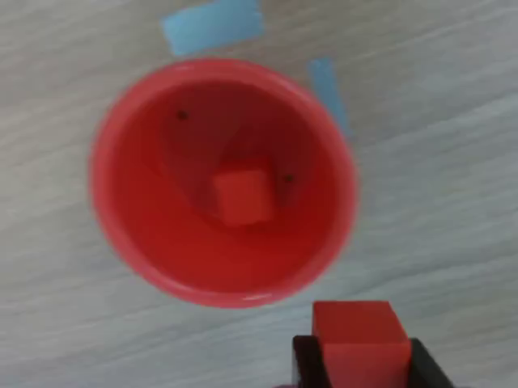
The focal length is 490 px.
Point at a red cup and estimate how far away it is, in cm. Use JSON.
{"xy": [146, 243], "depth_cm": 19.5}
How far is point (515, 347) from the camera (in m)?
0.284
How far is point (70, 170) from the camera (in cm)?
25.4
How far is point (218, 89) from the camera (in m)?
0.228
